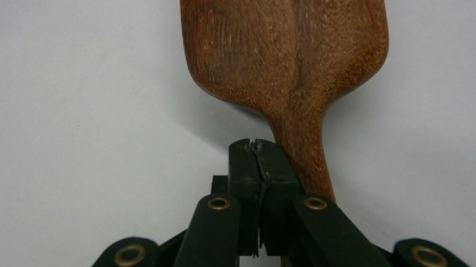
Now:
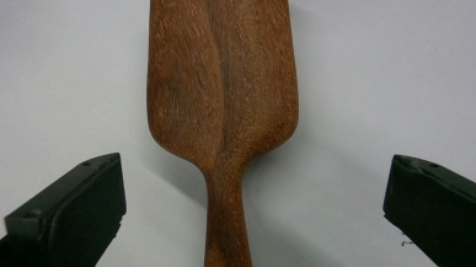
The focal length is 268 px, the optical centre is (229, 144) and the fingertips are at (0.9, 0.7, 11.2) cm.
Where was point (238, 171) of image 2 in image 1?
[319, 114]
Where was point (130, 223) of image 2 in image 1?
[158, 189]
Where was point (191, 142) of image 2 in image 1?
[252, 79]
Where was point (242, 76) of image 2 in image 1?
out of view
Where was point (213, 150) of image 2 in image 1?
[284, 88]
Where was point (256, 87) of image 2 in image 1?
[336, 1]
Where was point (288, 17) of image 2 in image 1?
out of view
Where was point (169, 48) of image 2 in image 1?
out of view
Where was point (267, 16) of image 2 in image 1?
out of view
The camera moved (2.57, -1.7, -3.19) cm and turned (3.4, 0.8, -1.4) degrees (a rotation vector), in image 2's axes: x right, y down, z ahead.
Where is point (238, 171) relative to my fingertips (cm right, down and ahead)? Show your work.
Match in image 1: (319, 114)
Lens distortion: small
Without the rotation = (319, 114) rotated by (-3.4, -0.8, 1.4) degrees = (315, 132)
Shift in x = 315 − 238 = 77 px
Pixels from centre = 315 − 229 = 86 px
Depth = (focal length × move right − pixels from centre × move ahead) ÷ shift = (268 × 2.57 − 86 × (-3.19)) ÷ 77 = (688.76 − (-274.34)) ÷ 77 = 963.1 ÷ 77 = 12.5 cm
Right of the camera = (x − centre x) × depth ÷ focal length = (238 − 229) × 12.5 ÷ 268 = 0.4 cm
Down from the camera = (y − centre y) × depth ÷ focal length = (171 − 144) × 12.5 ÷ 268 = 1.3 cm
Offset = (right, down, depth) − fingertips = (0.4, 1.3, 12.5) − (0.9, 0.7, 11.2) = (-0.5, 0.6, 1.3) cm
Is that point where the fingertips would close? maybe
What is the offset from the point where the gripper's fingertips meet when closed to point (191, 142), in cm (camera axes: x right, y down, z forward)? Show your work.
Match in image 1: (252, 79)
Lens distortion: small
Without the rotation = (252, 79) rotated by (-3.4, -0.8, 1.4) degrees = (249, 96)
Shift in x = 249 − 191 = 58 px
Pixels from centre = 249 − 229 = 20 px
Depth = (focal length × move right − pixels from centre × move ahead) ÷ shift = (268 × 2.57 − 20 × (-3.19)) ÷ 58 = (688.76 − (-63.8)) ÷ 58 = 752.56 ÷ 58 = 13.0 cm
Right of the camera = (x − centre x) × depth ÷ focal length = (191 − 229) × 13.0 ÷ 268 = -1.8 cm
Down from the camera = (y − centre y) × depth ÷ focal length = (142 − 144) × 13.0 ÷ 268 = -0.1 cm
Offset = (right, down, depth) − fingertips = (-1.8, -0.1, 13.0) − (0.9, 0.7, 11.2) = (-2.7, -0.8, 1.8) cm
Is that point where the fingertips would close? no
